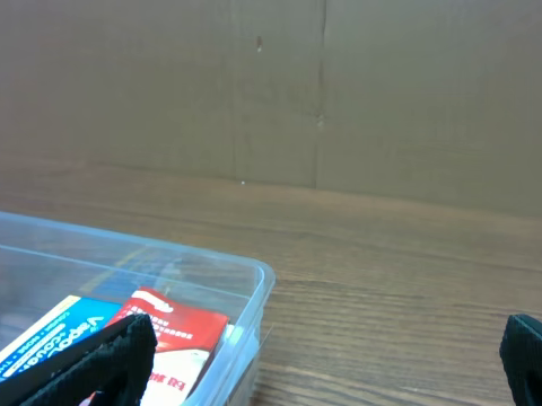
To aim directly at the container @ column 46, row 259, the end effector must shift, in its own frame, down.
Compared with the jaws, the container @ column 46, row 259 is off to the left.
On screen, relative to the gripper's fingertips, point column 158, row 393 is lower.
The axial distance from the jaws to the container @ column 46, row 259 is 197 mm.
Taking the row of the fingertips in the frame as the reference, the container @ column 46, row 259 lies above it.
